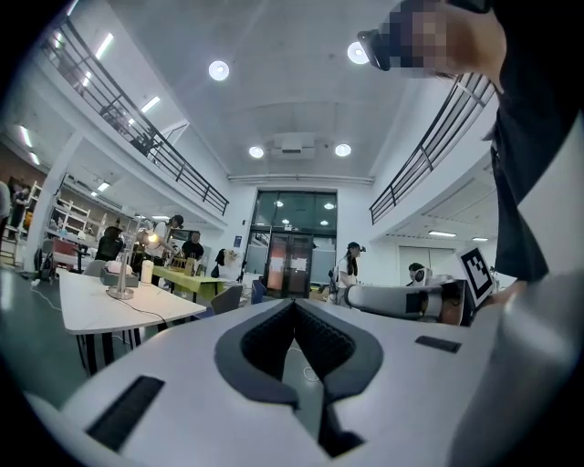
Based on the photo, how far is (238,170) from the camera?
19.059ft

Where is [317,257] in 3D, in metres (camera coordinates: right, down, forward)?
(0.936, 0.916, 5.047)

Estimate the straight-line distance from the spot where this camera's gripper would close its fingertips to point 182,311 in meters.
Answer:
0.771

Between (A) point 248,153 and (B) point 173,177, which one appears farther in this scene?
(A) point 248,153

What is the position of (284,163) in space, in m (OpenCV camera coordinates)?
(-0.321, -2.911, 5.412)

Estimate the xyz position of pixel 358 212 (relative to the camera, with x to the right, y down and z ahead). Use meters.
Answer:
(2.583, -0.790, 5.061)

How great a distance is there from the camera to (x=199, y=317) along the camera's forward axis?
1115 millimetres

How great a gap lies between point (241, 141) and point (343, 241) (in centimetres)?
554.7

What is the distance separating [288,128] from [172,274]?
520.9 cm

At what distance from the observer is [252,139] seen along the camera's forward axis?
15.180 feet

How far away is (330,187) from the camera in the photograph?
17.782 ft

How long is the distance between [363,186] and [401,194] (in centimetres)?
254.0

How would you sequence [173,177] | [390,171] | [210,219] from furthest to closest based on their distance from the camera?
1. [210,219]
2. [390,171]
3. [173,177]

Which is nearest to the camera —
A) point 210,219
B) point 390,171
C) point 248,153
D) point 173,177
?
point 173,177

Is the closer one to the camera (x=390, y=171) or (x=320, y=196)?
(x=390, y=171)

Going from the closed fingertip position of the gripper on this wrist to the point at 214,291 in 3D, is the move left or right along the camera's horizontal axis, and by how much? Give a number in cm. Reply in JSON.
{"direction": "left", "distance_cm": 129.5}

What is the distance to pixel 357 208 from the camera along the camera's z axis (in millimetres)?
5113

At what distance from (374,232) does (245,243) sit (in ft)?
15.518

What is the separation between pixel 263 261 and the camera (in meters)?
5.156

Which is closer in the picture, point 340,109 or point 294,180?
point 340,109

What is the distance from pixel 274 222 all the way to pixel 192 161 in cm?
368.7

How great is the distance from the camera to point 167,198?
9.267 feet

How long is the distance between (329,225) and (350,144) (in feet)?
10.381

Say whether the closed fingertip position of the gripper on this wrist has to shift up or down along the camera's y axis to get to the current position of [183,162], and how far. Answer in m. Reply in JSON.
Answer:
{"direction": "up", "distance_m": 2.141}

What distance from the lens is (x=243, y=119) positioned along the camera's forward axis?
3.843 metres

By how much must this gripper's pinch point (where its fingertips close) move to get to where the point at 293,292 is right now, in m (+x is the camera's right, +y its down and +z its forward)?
(0.044, 2.103, 4.678)

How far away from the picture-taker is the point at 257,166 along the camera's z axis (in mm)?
5774
